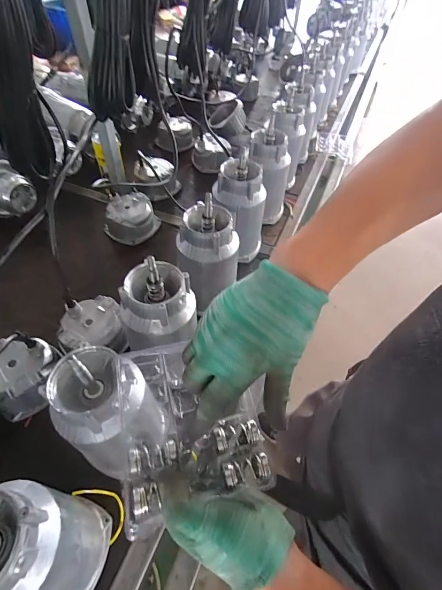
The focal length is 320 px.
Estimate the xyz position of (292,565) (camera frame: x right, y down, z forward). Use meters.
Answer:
(0.059, 0.224, 0.266)

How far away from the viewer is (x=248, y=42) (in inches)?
62.54

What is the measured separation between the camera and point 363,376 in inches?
12.60

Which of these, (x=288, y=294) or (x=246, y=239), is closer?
(x=288, y=294)

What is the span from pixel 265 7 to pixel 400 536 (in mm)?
1284

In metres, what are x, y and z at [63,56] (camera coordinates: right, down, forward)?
(-0.538, -0.814, 1.099)

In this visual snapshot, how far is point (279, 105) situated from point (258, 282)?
33.14 inches

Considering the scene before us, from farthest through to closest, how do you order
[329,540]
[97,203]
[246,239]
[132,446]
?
[97,203], [246,239], [329,540], [132,446]

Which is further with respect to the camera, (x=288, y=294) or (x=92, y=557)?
(x=92, y=557)

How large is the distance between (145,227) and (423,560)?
775mm

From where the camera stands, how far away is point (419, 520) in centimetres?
22.9

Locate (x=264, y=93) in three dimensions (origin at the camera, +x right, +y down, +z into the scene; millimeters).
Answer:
(208, -974, 1556)

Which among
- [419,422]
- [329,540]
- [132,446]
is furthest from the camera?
[329,540]

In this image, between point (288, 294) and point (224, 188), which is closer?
point (288, 294)

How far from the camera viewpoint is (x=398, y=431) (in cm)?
25.9

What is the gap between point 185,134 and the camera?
1174mm

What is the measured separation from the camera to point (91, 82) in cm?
51.2

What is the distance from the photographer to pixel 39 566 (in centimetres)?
30.9

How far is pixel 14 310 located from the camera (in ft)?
2.413

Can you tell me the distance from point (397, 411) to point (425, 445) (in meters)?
0.033

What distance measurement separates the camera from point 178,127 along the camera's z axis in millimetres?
1177

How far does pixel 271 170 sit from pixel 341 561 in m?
0.727

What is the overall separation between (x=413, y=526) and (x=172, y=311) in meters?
0.355
